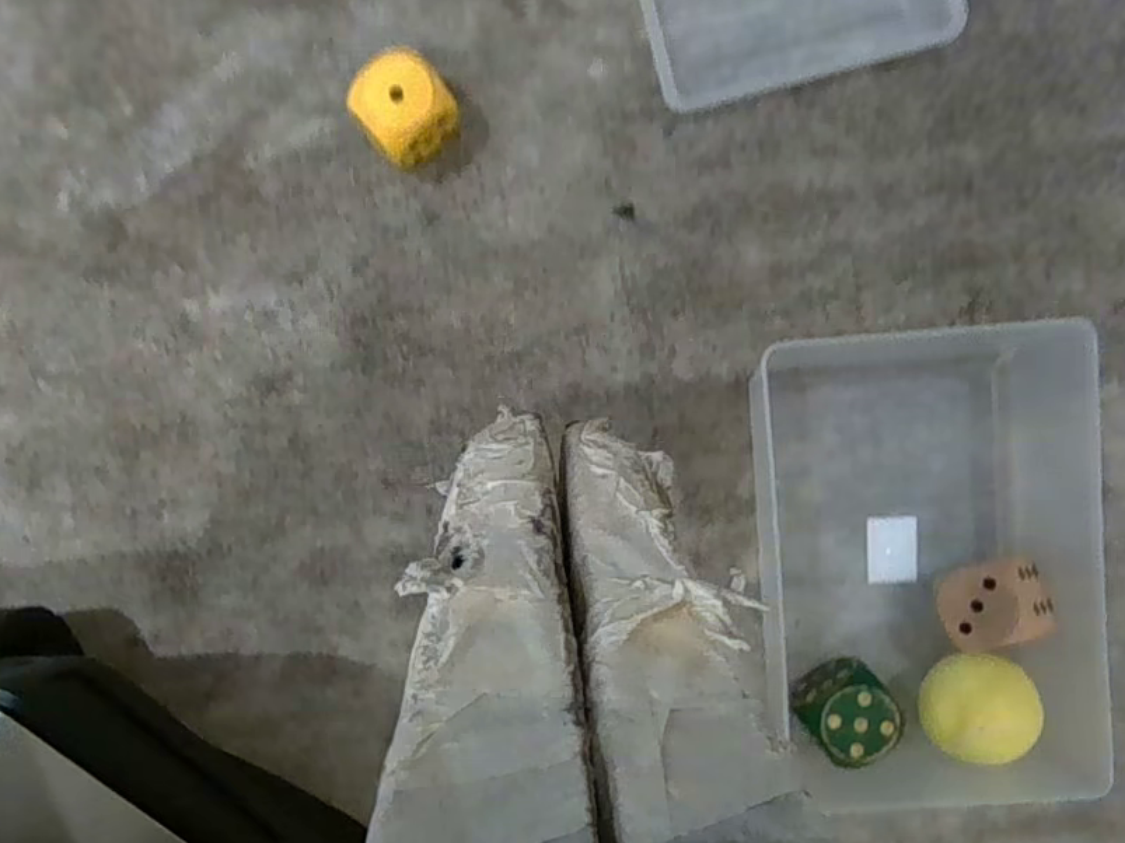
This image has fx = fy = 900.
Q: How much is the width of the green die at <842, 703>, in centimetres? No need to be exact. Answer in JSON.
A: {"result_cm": 5}
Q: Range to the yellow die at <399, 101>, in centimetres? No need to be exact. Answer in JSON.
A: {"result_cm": 53}
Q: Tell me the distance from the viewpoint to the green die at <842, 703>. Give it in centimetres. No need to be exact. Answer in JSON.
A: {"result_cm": 52}
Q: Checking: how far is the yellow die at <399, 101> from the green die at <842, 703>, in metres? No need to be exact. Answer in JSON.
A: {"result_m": 0.44}
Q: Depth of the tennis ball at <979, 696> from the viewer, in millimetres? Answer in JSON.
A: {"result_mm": 515}
